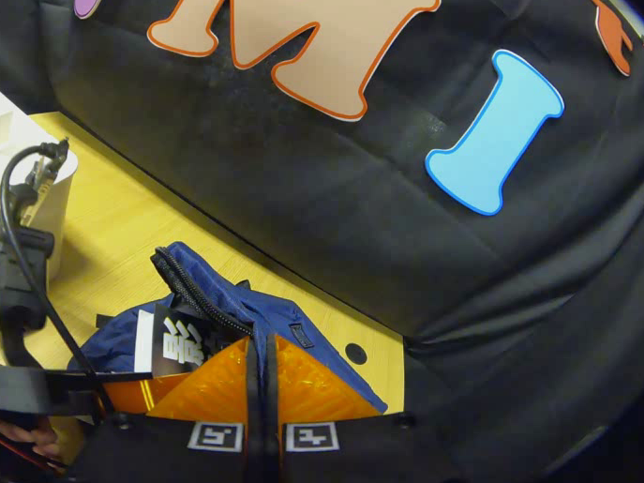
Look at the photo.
The camera is separated from the surface at (379, 91) by 34.2 cm.
Along the camera's viewing axis, the surface at (426, 312) is 54.3 cm out.
The extra depth of the surface at (100, 40) over the surface at (347, 421) is 23.3 cm.
From the viewpoint of this photo, the surface at (163, 53) is 33.7 cm away.
The straight-line distance between the surface at (100, 40) and the surface at (500, 283) is 87.8 cm.
